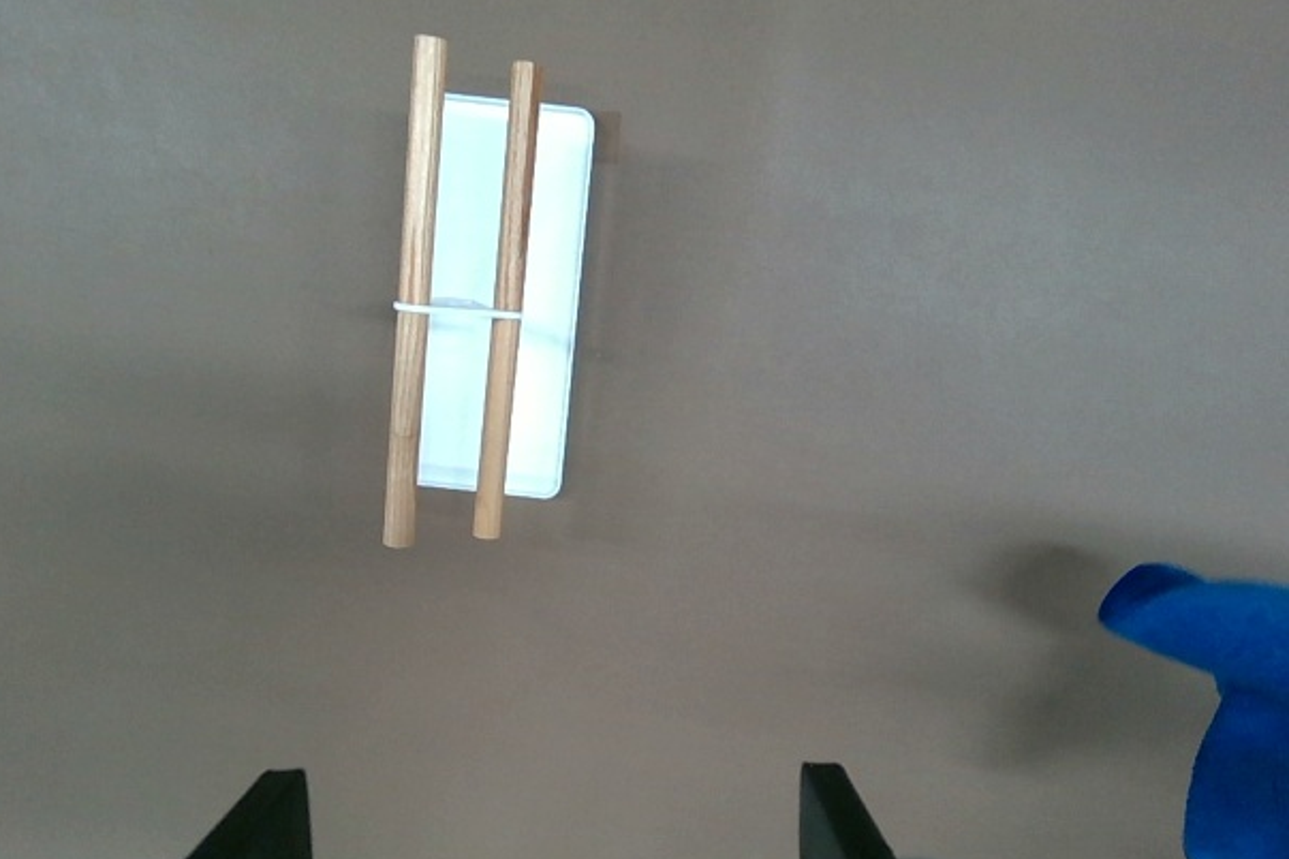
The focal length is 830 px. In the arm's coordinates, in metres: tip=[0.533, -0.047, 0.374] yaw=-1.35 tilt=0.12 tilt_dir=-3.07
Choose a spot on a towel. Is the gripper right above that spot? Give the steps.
Towel: pixel (1225, 738)
Where the gripper would land: (605, 442)
Offset right in the picture ≈ 0.301 m
Offset up in the picture ≈ -0.122 m
Picture right, in the arm's axes = (cos(yaw), sin(yaw)) = (cos(-1.35), sin(-1.35)) = (0.219, -0.976)
Picture up, in the arm's axes = (-sin(yaw), cos(yaw)) = (0.976, 0.219)
Move = offset right × picture right + offset up × picture up = 0.301 × (0.219, -0.976) + (-0.122) × (0.976, 0.219) = (-0.053, -0.320) m
Goal = tip + move = (0.533, -0.047) + (-0.053, -0.320) = (0.480, -0.367) m
Length of the move = √((-0.053)² + (-0.320)²) = 0.324 m
Lined up (within 0.02 m)? 0.324 ≥ 0.02, so no
